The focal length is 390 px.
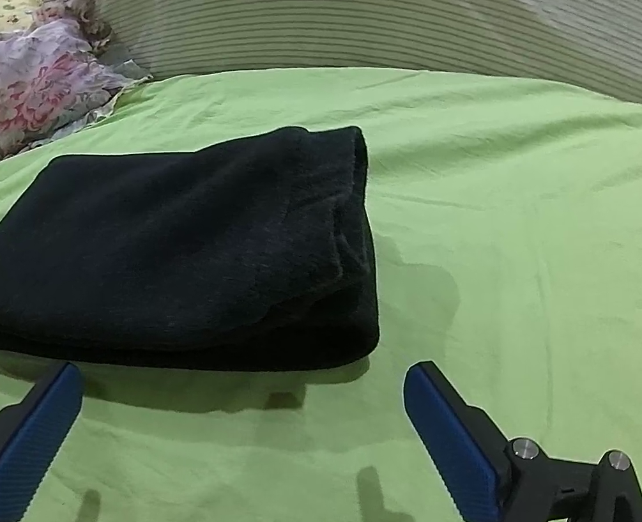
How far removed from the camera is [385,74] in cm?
45.0

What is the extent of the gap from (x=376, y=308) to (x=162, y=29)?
59.1 centimetres

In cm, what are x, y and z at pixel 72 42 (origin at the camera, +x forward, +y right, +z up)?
(51.0, -41.5, 38.9)

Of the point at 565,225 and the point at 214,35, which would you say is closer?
the point at 565,225

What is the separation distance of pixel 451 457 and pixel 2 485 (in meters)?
0.105

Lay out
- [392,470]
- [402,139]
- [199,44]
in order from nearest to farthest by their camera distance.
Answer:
[392,470] < [402,139] < [199,44]

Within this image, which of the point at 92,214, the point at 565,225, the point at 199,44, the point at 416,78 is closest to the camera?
the point at 92,214

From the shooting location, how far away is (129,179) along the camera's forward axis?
0.216 meters

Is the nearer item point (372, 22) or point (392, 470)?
point (392, 470)

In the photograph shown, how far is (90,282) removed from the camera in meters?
0.165

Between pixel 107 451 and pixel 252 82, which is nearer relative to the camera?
pixel 107 451

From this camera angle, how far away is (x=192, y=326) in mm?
150

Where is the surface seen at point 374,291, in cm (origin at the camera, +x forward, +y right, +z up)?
(18.1, 2.5, -1.4)

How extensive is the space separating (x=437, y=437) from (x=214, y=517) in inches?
3.72

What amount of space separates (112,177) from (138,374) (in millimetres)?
128

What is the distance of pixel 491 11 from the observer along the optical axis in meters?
0.393

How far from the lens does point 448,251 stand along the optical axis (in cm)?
24.3

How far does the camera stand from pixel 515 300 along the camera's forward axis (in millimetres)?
201

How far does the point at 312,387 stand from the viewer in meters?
0.177

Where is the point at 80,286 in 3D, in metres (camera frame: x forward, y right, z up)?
(0.164, -0.114, -0.013)

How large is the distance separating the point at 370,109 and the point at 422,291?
254mm

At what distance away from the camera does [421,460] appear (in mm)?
145

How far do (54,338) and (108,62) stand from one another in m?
0.617
